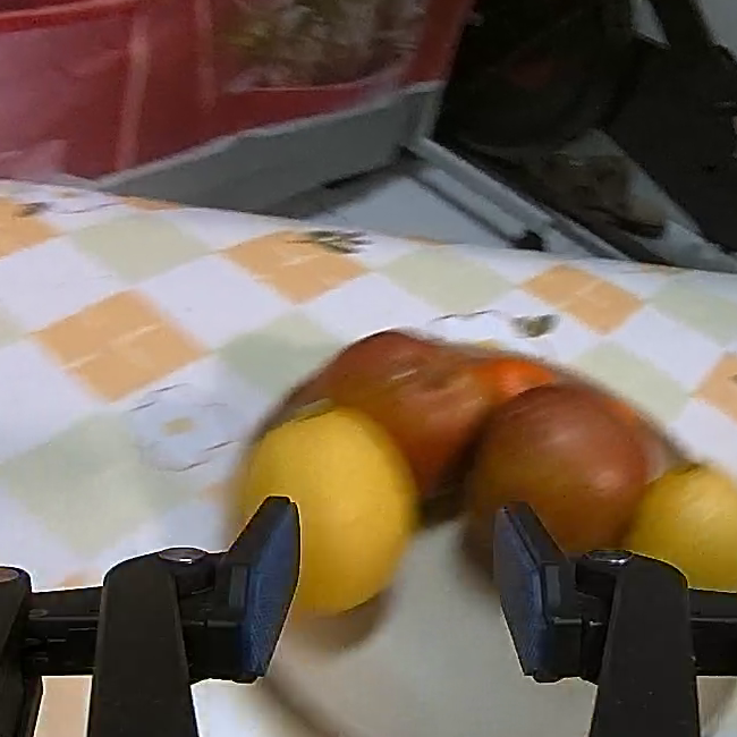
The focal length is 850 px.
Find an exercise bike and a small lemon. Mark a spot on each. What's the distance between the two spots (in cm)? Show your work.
Exercise bike: at (551, 61), depth ≈ 132.8 cm
Small lemon: at (330, 460), depth ≈ 25.1 cm
Gap across the image ≈ 54.3 cm
Depth gap = 132.8 - 25.1 = 107.7 cm
Total distance = √(gap across the image² + depth gap²) = √(54.3² + 107.7²) = 120.6 cm
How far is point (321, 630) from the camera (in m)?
0.269
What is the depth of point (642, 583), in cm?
9.9
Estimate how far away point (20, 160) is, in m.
0.833
